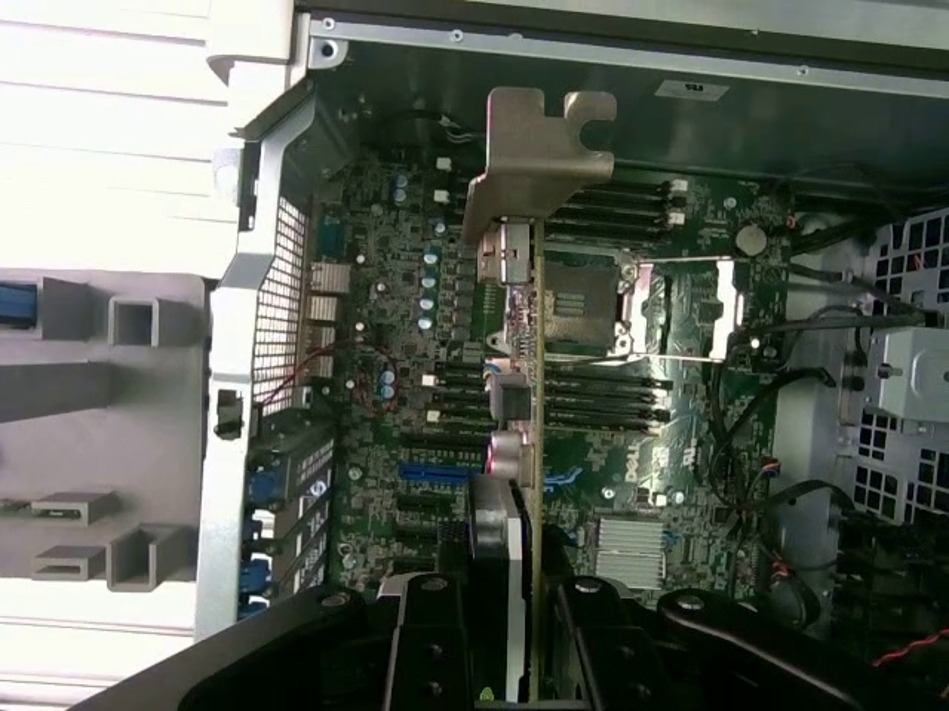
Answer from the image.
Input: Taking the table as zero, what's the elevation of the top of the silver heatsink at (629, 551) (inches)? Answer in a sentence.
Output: The top of the silver heatsink at (629, 551) is 0.7 in above the table.
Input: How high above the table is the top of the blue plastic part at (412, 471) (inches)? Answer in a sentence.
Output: The top of the blue plastic part at (412, 471) is 0.8 in above the table.
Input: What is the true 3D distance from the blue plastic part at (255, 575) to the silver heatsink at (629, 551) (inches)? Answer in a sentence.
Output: The 3D distance between the blue plastic part at (255, 575) and the silver heatsink at (629, 551) comes to 9.2 in.
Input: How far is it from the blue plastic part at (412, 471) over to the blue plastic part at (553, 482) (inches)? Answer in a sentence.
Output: As the crow flies, the blue plastic part at (412, 471) to the blue plastic part at (553, 482) is 3.5 in.
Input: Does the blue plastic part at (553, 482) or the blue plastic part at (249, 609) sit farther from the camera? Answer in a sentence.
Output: From the camera's viewpoint, the farther of the blue plastic part at (553, 482) and the blue plastic part at (249, 609) is the blue plastic part at (553, 482).
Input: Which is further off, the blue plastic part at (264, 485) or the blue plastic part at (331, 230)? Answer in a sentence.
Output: Looking at the blue plastic part at (264, 485) and the blue plastic part at (331, 230), the one further back is the blue plastic part at (331, 230).
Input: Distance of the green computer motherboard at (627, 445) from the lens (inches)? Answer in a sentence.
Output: From where the picture was taken, the green computer motherboard at (627, 445) is about 15.0 in away.
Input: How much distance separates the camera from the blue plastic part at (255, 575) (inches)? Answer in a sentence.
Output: The blue plastic part at (255, 575) lies at roughly 10.2 in from the camera.
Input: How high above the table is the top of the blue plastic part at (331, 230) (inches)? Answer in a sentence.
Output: The top of the blue plastic part at (331, 230) is 1.2 in above the table.
